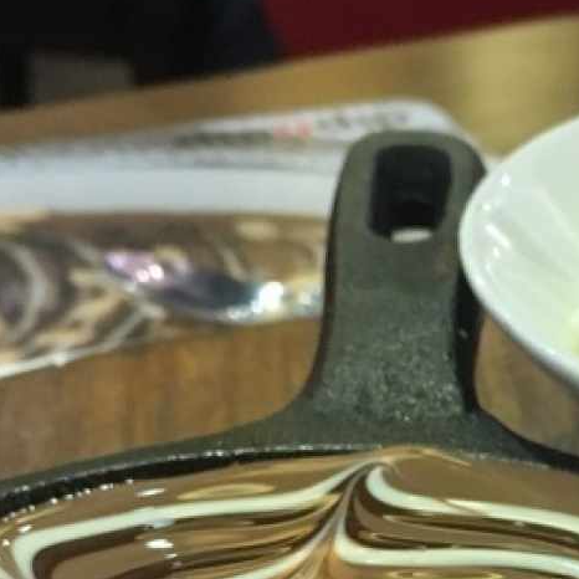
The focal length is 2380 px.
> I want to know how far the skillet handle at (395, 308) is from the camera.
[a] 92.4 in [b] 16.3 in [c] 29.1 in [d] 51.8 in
[b]
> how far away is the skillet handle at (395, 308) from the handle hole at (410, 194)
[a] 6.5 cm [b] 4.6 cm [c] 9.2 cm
[b]
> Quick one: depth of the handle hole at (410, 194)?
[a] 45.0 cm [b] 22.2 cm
[a]
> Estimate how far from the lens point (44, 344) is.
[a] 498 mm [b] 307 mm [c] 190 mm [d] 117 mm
[a]
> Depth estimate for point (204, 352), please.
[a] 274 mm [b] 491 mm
[b]
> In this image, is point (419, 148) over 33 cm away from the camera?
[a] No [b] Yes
[b]
